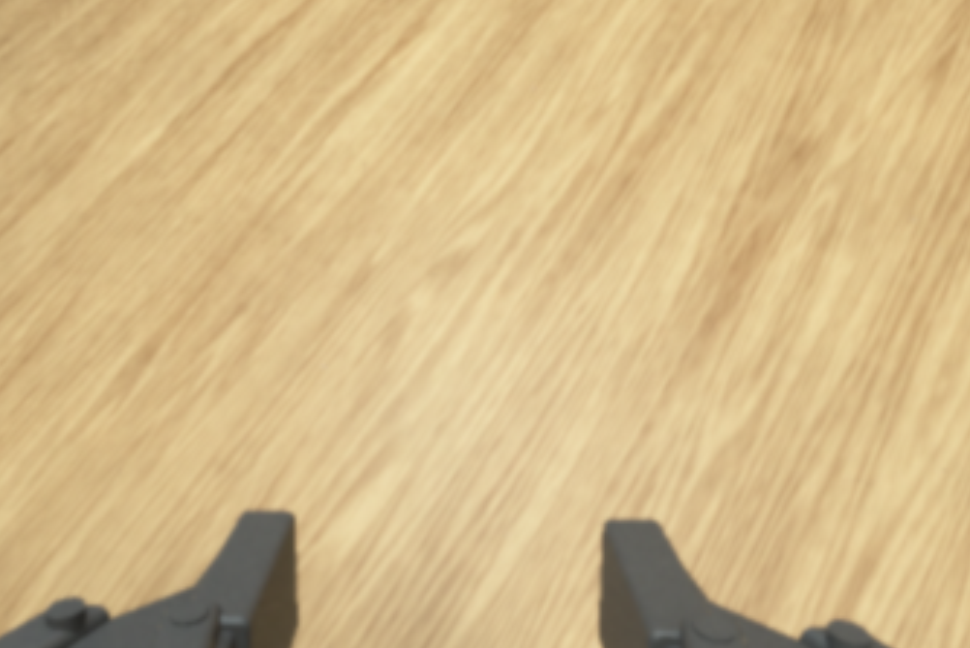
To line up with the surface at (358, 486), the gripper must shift left.
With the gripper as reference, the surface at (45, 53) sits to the left.
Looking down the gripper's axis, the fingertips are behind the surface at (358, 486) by 13.5 cm.
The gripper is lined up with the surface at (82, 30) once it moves 20.9 cm to the left and 13.2 cm up.
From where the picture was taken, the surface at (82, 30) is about 43.1 cm away.
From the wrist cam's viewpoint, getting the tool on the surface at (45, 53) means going up.
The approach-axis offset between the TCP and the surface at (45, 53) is 31.8 cm.
